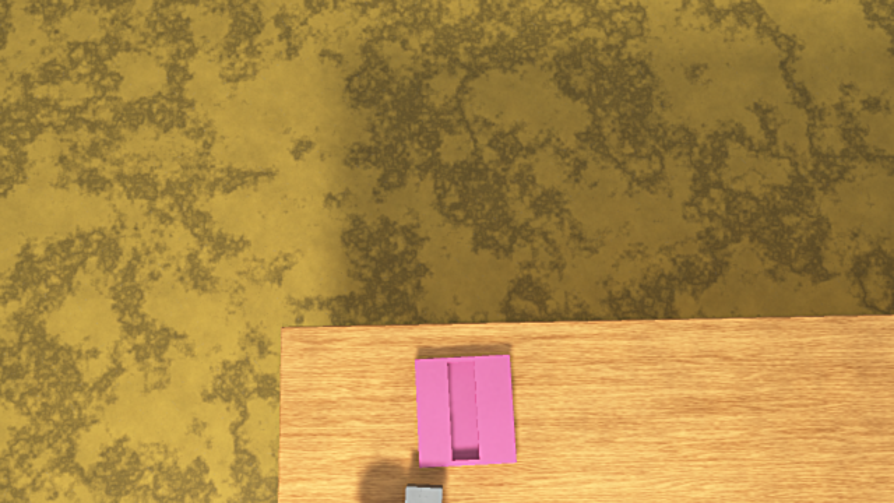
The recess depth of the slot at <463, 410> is 0.015 metres.
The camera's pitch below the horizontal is 79 degrees.
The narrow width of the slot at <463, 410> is 0.036 metres.
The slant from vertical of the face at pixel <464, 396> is 90 degrees.
